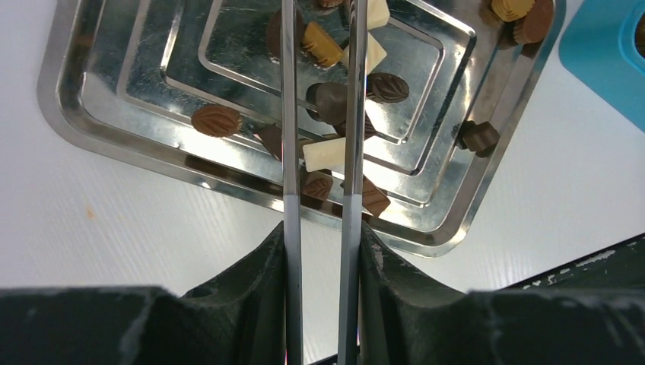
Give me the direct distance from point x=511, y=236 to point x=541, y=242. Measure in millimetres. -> 38 mm
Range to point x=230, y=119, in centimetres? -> 23.7 cm
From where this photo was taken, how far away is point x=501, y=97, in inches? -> 11.3 in
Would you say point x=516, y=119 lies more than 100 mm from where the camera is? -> yes
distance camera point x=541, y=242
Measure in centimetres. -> 33.1 cm
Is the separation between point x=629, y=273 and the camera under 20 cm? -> no
